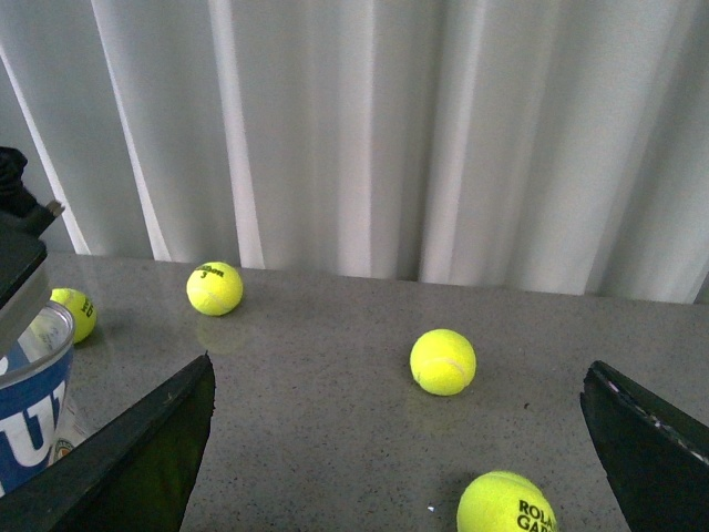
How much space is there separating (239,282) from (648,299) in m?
0.597

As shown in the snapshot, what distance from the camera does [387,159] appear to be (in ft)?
1.884

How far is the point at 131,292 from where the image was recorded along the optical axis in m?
0.626

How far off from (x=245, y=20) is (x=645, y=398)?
550 mm

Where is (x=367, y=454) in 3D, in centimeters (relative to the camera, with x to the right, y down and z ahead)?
(1.1, 16.8, 40.2)

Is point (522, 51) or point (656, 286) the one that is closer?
point (522, 51)

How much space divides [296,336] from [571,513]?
1.106ft

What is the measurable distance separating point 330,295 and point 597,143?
1.298 ft

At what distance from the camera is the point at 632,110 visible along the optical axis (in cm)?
50.8

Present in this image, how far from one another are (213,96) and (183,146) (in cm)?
8.7

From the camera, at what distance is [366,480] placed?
0.380 metres

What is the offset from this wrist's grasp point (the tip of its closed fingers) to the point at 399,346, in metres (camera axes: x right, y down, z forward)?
(0.046, 0.068, 0.436)

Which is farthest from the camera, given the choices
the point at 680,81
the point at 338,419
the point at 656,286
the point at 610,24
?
the point at 656,286

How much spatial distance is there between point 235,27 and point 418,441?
486 mm

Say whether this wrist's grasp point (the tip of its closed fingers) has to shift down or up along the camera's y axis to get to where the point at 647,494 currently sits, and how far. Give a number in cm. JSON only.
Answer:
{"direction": "down", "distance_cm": 1.8}

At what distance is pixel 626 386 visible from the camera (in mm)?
87

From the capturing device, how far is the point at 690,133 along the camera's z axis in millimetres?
542

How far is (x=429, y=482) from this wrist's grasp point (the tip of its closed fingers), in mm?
326

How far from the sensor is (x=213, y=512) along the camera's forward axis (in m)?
0.352

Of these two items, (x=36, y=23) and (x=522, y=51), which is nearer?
(x=522, y=51)

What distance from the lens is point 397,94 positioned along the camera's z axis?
532 mm

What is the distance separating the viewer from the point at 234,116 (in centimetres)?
55.4

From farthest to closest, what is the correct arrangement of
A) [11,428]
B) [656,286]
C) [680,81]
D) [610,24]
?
[656,286] > [680,81] > [610,24] > [11,428]

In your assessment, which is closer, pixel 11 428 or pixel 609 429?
pixel 609 429

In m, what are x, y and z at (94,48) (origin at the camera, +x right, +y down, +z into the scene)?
(-0.331, -0.284, 0.555)

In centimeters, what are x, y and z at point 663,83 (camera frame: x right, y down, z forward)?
(36.2, -22.1, 51.4)

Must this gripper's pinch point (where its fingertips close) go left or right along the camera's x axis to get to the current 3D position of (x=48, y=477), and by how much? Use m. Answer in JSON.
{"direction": "left", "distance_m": 0.053}
